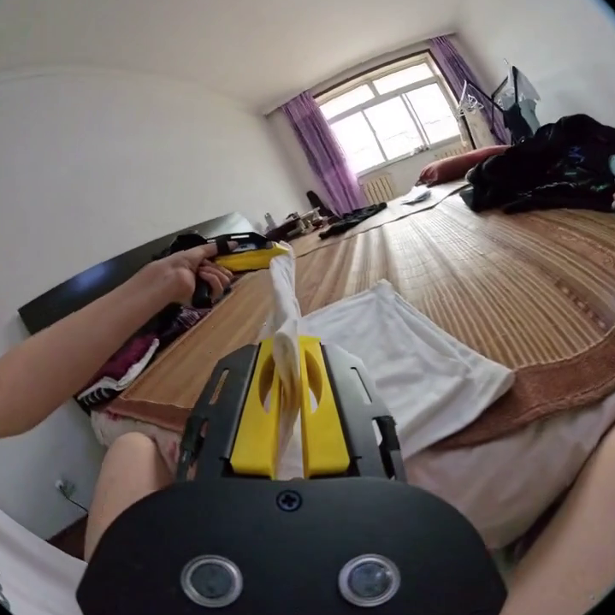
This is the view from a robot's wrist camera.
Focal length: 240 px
1. farther from camera: the surface at <126, 357> than the surface at <133, 422>?
Yes.
2. Work out which of the surface at <85, 209> and the surface at <188, 171> is closer to the camera.
The surface at <85, 209>.
3. How far is it from the surface at <263, 198> over to the surface at <411, 246> (inches)? Roughly is fine.
170 in.
